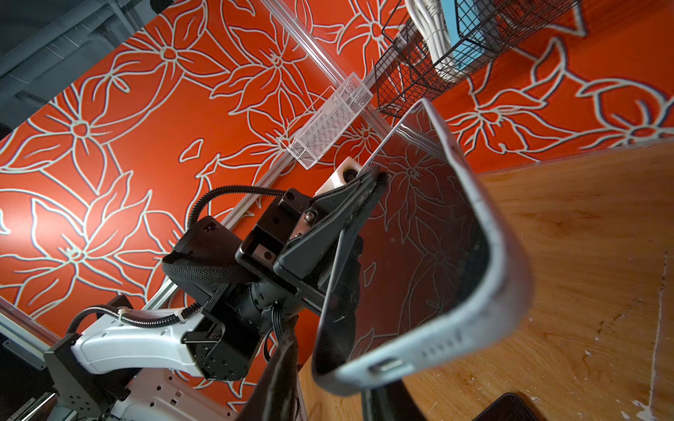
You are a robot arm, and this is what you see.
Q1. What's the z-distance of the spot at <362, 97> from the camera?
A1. 67.0 centimeters

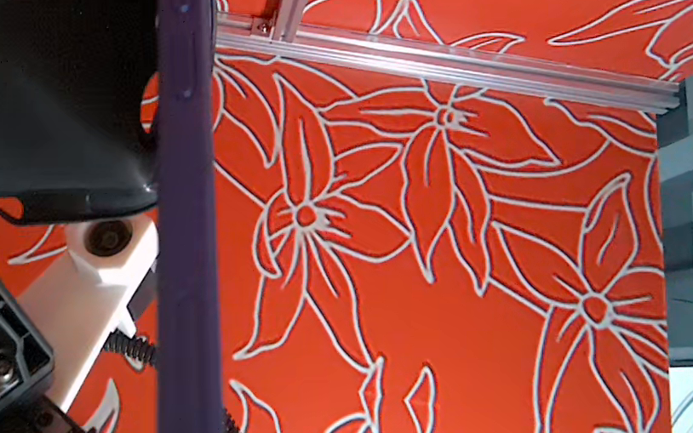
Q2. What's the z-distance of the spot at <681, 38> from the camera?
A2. 85.2 centimeters

